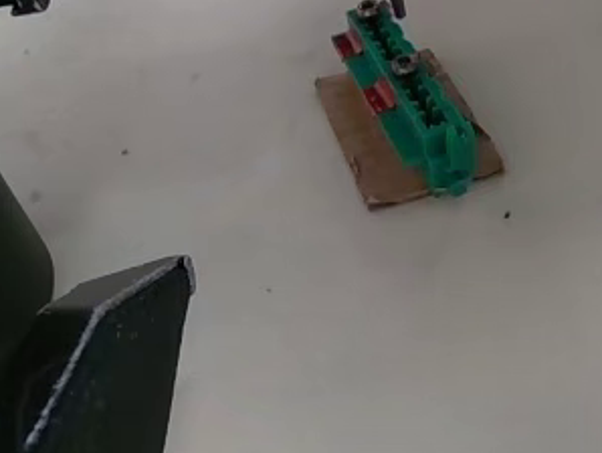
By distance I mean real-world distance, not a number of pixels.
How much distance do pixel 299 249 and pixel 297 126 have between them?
0.109ft

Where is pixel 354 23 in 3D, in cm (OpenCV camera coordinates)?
(1.1, -4.1, 16.2)

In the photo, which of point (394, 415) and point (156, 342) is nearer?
point (156, 342)

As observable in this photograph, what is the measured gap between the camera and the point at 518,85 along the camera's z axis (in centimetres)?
16.6

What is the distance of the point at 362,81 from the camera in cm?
15.9

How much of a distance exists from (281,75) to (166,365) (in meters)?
0.099

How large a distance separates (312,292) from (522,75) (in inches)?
2.70

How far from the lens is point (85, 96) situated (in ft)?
0.611

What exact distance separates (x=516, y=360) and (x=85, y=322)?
73 millimetres

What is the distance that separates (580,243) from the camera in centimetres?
13.6

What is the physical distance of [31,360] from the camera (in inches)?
2.83

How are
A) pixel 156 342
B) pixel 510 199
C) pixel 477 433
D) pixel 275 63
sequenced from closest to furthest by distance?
pixel 156 342, pixel 477 433, pixel 510 199, pixel 275 63

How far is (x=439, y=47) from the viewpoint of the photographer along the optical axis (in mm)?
178

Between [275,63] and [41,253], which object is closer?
[41,253]

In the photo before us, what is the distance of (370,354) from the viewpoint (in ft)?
0.426

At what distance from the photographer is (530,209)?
0.471 ft

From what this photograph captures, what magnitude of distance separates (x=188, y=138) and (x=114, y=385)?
10.0 centimetres

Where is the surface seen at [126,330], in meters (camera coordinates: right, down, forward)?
(-0.017, 0.010, 0.083)

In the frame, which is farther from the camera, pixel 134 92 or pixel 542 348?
pixel 134 92

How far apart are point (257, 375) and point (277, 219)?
0.034 metres

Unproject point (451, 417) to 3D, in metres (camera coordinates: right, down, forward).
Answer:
(0.023, 0.029, 0.120)

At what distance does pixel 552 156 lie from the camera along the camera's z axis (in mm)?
151

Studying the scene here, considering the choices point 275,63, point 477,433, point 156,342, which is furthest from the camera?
point 275,63
